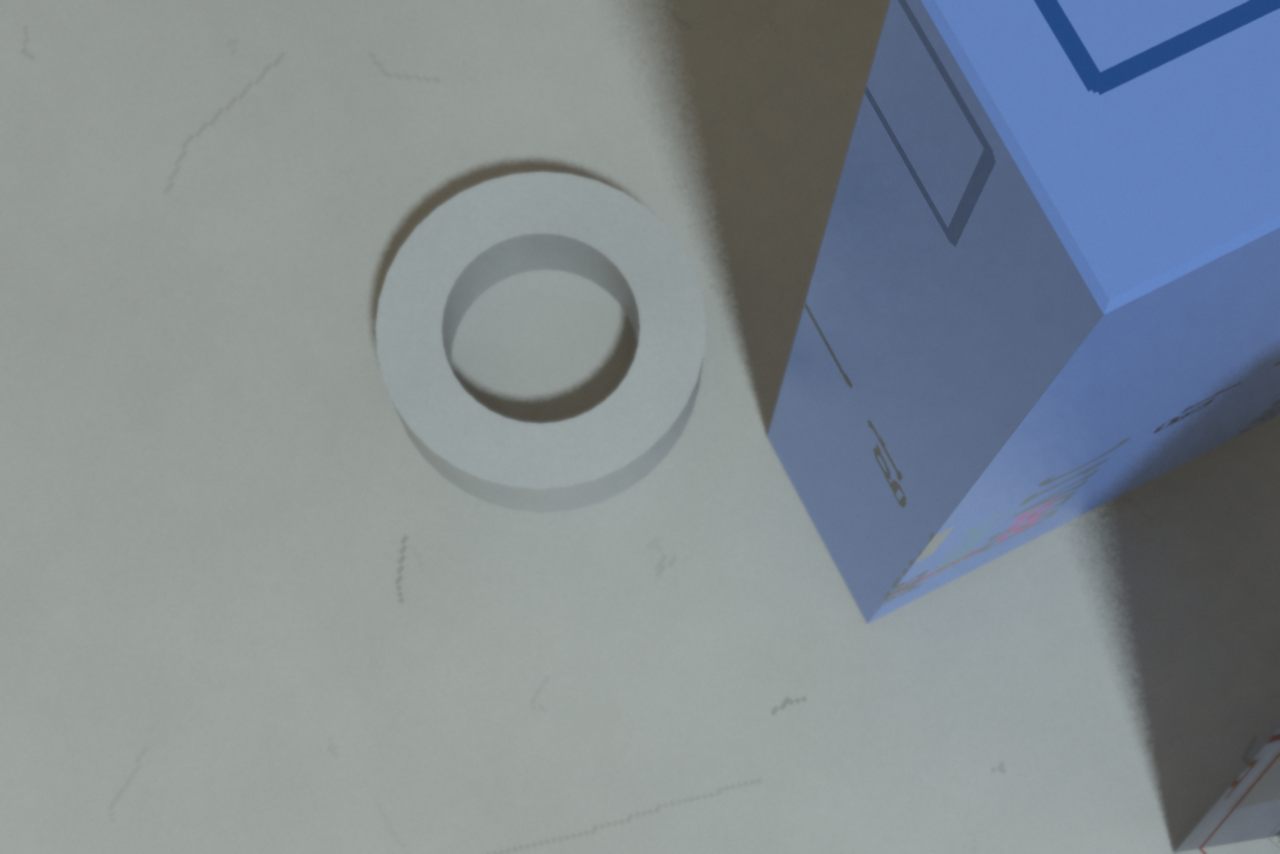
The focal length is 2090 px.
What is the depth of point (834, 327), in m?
0.27
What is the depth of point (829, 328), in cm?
27.2
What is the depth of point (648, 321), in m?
0.34
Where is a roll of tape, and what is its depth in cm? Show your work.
Position in the image: (503, 248)
Endpoints: (541, 172), (541, 512)
Span in pixels = 512 − 172 = 340 px
True span ≈ 5.6 cm
Depth = focal length × true span ÷ span in pixels = 2090 × 5.6 ÷ 340 = 34.4 cm
